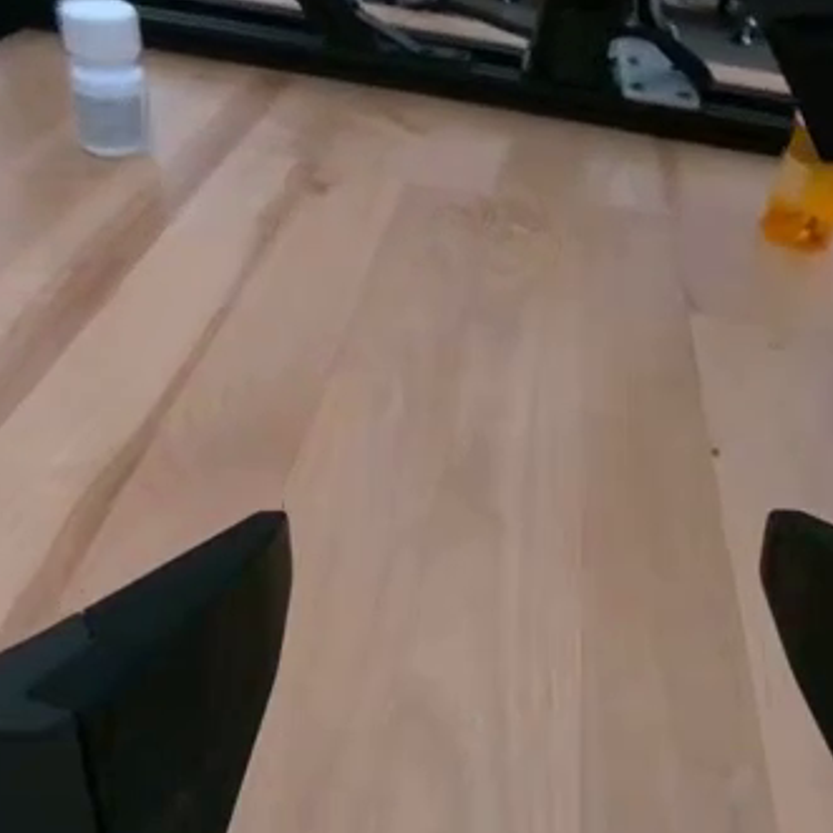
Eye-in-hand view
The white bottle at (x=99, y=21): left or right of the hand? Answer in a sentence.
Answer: Relative to the gripper, the white bottle at (x=99, y=21) is on the left.
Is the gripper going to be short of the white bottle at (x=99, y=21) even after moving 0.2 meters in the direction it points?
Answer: yes
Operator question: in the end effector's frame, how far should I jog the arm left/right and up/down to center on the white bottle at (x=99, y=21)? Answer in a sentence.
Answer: The sideways and vertical offset from the gripper's axis to the white bottle at (x=99, y=21) is 0.168 meters left and 0.088 meters up.
